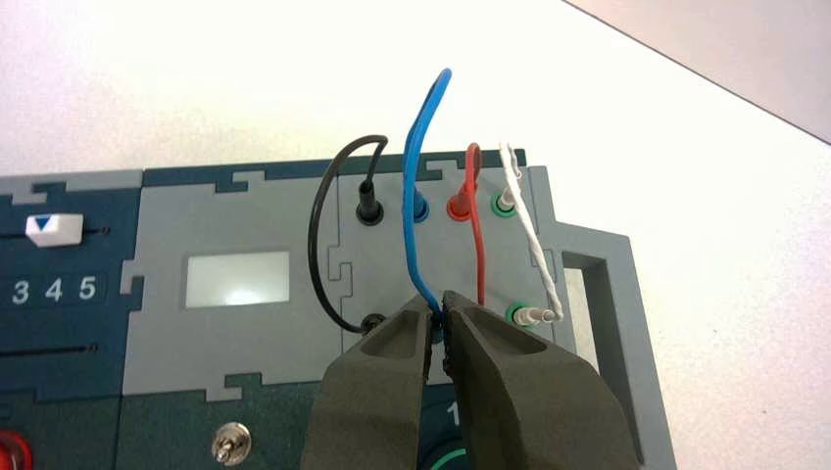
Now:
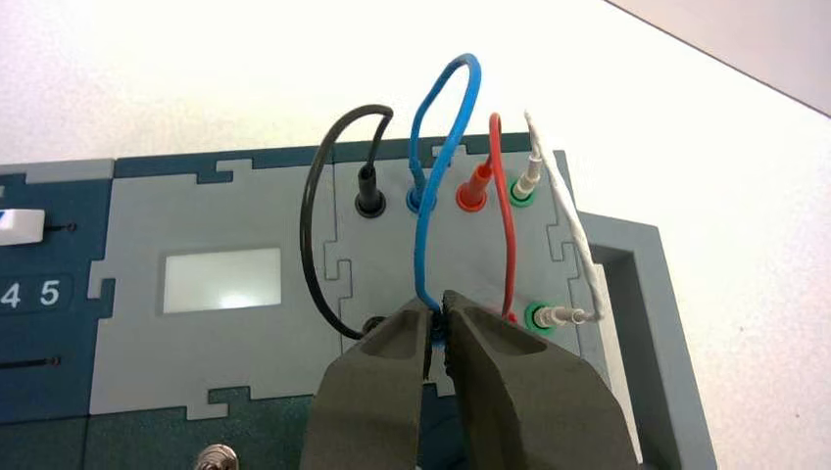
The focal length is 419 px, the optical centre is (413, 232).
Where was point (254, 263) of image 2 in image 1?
[266, 265]
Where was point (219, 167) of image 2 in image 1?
[236, 178]
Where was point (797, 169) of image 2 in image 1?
[773, 182]
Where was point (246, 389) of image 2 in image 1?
[258, 375]
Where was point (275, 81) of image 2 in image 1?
[285, 93]
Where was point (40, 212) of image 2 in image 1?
[79, 217]
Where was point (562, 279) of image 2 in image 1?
[539, 283]
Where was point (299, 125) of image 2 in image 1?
[306, 135]
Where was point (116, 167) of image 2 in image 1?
[144, 177]
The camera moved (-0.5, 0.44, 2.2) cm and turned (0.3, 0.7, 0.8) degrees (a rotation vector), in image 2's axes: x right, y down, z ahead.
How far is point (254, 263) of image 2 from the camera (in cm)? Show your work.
Match in image 1: (266, 265)
Lens distortion: small
Corrected for the turn = (266, 265) rotated by (-0.3, -0.7, -0.8) degrees = (261, 269)
Parallax in x = 261 − 254 = 7 px, too small to triangulate
Depth ≈ 18.0 cm
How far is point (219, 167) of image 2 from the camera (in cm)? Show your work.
Match in image 1: (236, 178)
Lens distortion: small
Corrected for the turn = (236, 178) rotated by (-0.3, -0.7, -0.8) degrees = (229, 182)
Parallax in y = 182 − 167 = 15 px
Pixels from centre = 182 − 232 = -50 px
Depth = (focal length × move down − pixels from centre × move ahead) ÷ parallax = (419 × 0.44 − (-50) × 2.2) ÷ 15 = (184.36 − (-110)) ÷ 15 = 294.36 ÷ 15 = 19.6 cm
